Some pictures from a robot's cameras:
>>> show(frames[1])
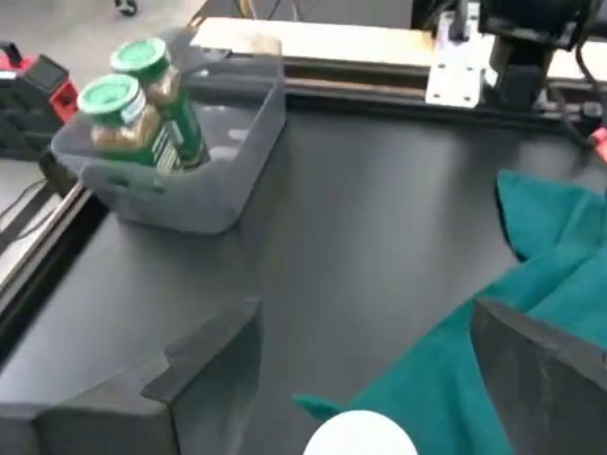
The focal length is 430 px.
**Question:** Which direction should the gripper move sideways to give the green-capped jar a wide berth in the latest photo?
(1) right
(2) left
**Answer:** 1

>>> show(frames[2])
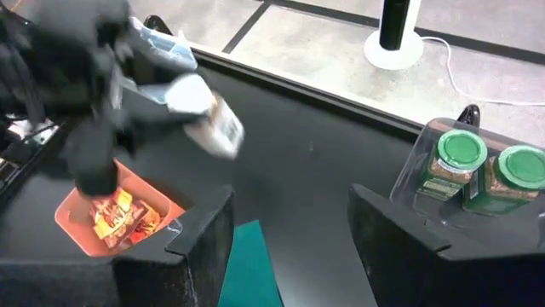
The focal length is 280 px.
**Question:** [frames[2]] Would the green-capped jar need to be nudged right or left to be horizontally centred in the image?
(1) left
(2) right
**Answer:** 1

